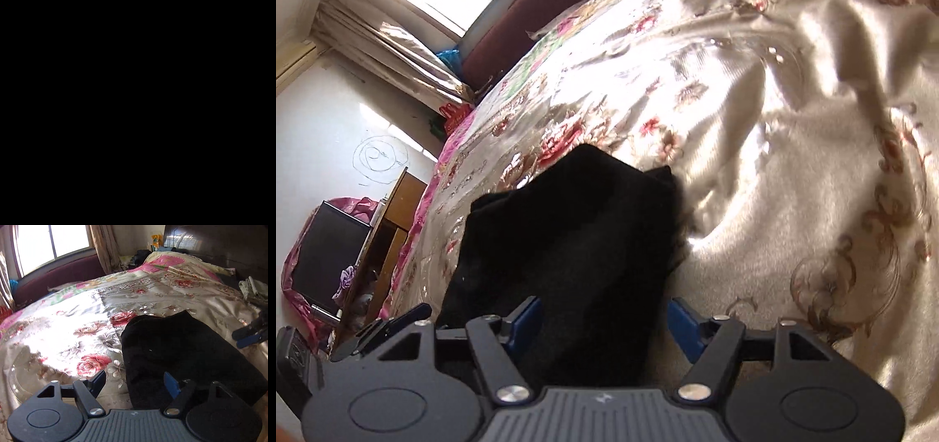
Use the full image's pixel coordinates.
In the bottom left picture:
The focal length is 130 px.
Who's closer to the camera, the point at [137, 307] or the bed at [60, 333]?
The bed at [60, 333]
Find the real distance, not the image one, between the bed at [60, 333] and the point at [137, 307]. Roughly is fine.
11 inches
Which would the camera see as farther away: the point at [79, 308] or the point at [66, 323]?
The point at [79, 308]
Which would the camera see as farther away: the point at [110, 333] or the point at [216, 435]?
The point at [110, 333]
